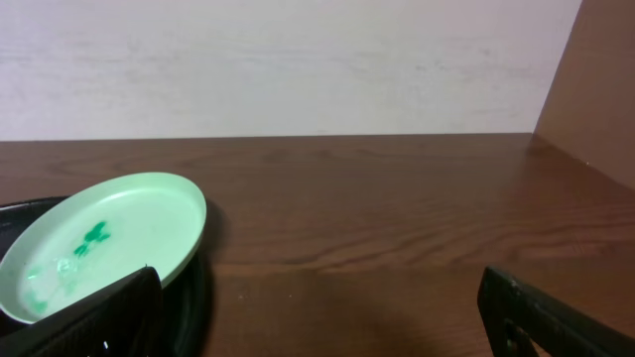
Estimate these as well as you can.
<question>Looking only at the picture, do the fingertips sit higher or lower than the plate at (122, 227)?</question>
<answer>lower</answer>
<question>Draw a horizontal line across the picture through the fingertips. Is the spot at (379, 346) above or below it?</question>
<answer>below</answer>
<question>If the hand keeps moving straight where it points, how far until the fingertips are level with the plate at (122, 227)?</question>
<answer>approx. 8.1 inches</answer>
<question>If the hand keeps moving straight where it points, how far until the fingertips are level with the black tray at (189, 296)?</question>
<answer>approx. 5.4 inches</answer>
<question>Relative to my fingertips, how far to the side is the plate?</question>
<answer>7.8 inches to the left</answer>
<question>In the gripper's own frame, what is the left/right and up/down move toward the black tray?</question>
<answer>4.3 inches to the left, then 5.4 inches down</answer>
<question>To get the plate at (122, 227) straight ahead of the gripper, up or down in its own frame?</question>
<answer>down</answer>
